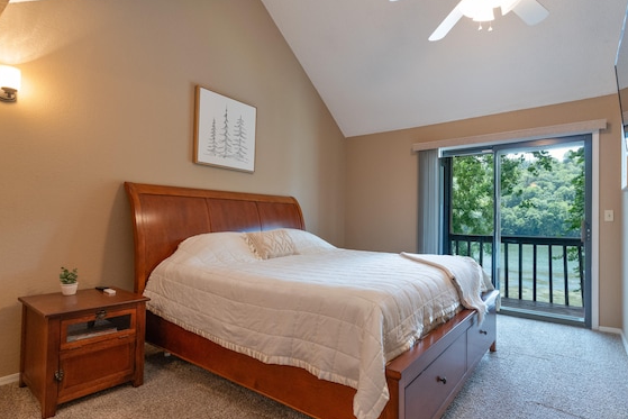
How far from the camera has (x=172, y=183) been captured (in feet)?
10.0

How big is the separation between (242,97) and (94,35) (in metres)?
1.39

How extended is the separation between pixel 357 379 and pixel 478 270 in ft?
5.35

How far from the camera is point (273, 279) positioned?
1915 millimetres

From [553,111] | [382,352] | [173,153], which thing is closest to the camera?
[382,352]

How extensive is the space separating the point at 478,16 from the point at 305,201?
2.84 meters

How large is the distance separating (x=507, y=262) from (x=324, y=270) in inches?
135

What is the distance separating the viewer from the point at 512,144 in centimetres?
394

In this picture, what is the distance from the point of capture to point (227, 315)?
1968mm

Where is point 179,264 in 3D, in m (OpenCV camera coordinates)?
(-0.98, 0.40, 2.48)

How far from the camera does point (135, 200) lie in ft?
8.68

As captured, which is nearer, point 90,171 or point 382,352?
point 382,352

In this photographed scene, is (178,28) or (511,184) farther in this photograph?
(511,184)

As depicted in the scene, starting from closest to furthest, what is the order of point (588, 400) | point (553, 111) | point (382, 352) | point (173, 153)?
1. point (382, 352)
2. point (588, 400)
3. point (173, 153)
4. point (553, 111)

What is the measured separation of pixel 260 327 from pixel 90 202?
1703 millimetres

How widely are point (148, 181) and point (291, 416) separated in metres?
2.14

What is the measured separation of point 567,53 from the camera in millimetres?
3253

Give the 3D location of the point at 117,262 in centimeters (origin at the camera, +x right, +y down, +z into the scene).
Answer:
(-154, 42, 270)

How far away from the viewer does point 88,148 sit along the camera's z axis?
8.35 feet

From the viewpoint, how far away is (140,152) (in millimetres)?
2844

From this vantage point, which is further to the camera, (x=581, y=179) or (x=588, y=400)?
(x=581, y=179)

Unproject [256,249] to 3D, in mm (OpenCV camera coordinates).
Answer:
(-496, 352, 2956)

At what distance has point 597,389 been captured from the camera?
216 cm
